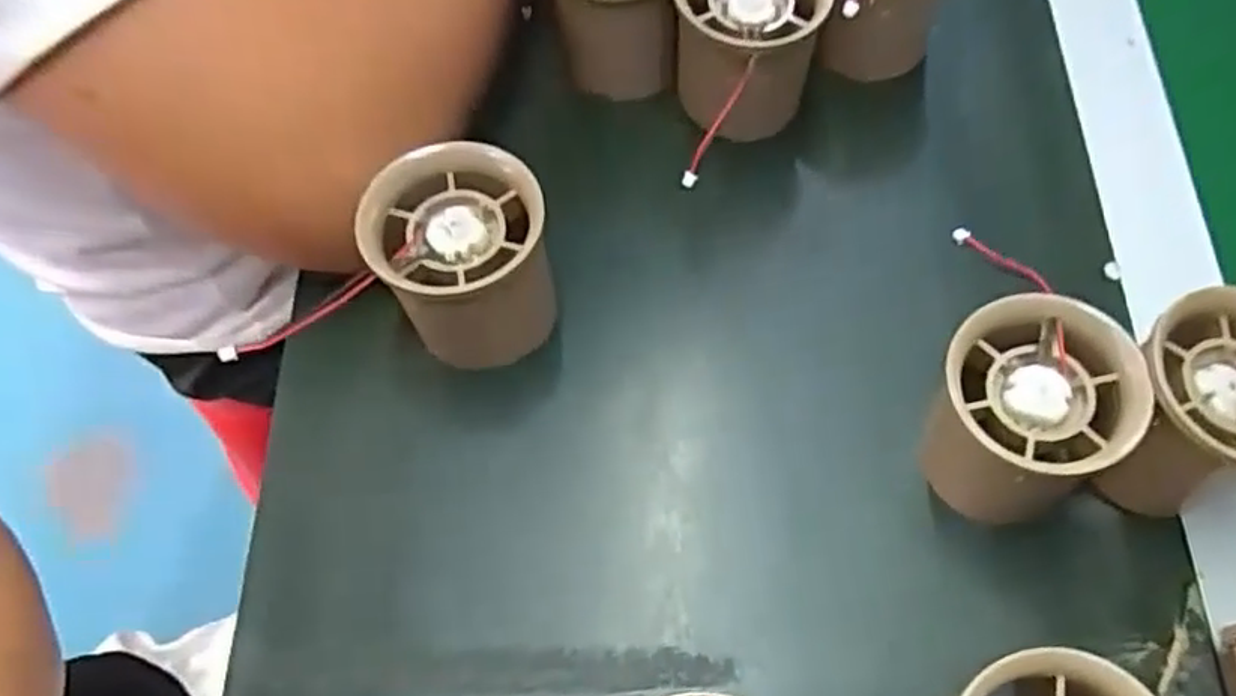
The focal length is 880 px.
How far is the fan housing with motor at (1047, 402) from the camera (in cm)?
26.8
